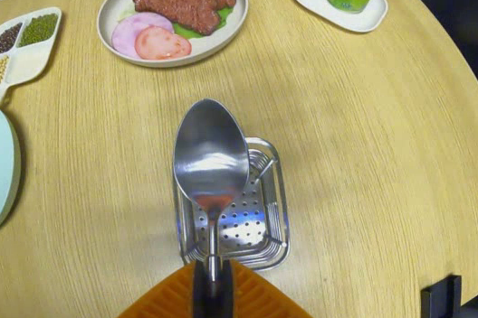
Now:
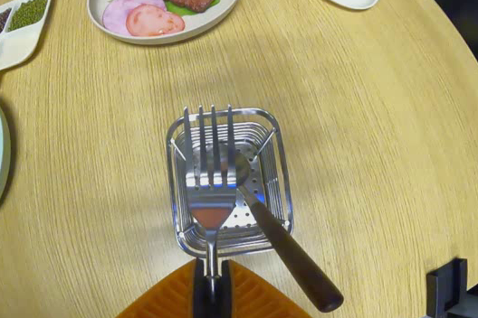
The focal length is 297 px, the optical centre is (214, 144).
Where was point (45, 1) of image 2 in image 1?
[56, 17]
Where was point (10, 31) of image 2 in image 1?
[21, 46]
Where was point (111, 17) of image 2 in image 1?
[120, 38]
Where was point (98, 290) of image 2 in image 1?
[101, 297]
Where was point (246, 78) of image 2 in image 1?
[249, 101]
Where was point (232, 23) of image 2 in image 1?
[237, 46]
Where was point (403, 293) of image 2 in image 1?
[397, 308]
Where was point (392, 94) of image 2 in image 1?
[391, 116]
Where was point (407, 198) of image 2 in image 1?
[403, 217]
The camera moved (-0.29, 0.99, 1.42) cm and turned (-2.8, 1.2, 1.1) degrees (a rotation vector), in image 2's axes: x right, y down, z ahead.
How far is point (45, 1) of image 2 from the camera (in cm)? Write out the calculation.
In image 1: (56, 17)
Lens distortion: too large to triangulate
Depth ≈ 36.9 cm
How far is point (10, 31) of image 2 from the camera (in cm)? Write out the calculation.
In image 1: (21, 46)
Lens distortion: too large to triangulate
Depth ≈ 35.4 cm
